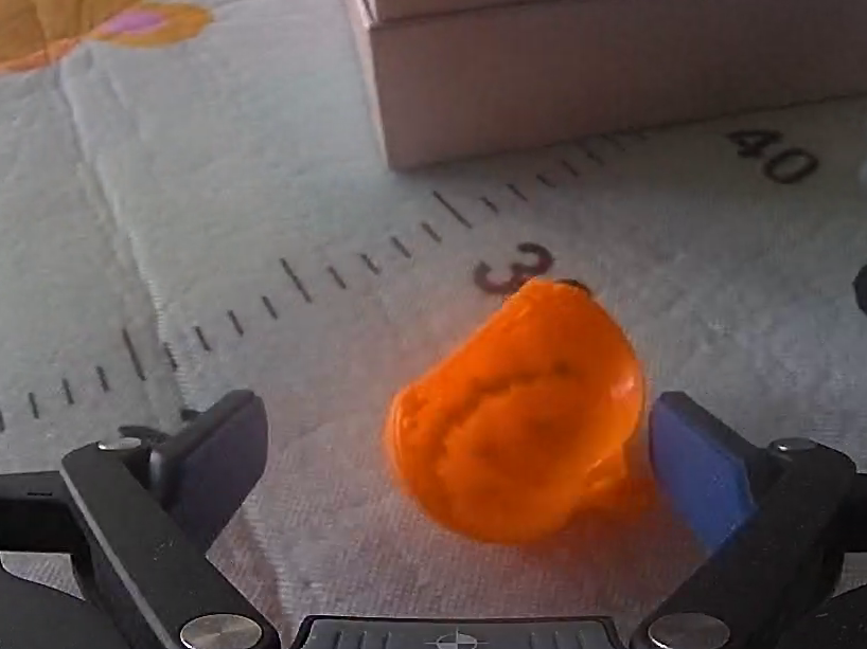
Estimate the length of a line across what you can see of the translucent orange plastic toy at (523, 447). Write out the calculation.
Real size ≈ 4.7 cm
Endpoints: (438, 521), (634, 353)
Size in the image = √((634 - 438)² + (521 - 353)²) = 258 px
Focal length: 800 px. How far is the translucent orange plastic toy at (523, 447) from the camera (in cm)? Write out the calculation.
Depth = focal length × real size / size in the image = 800 × 4.7 / 258 = 14.6 cm
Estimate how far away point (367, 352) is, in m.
0.19
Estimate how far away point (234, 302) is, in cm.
20.8
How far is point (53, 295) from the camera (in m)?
0.21
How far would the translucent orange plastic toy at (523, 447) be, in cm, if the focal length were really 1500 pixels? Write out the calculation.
Depth = focal length × real size / size in the image = 1500 × 4.7 / 258 = 27.3 cm
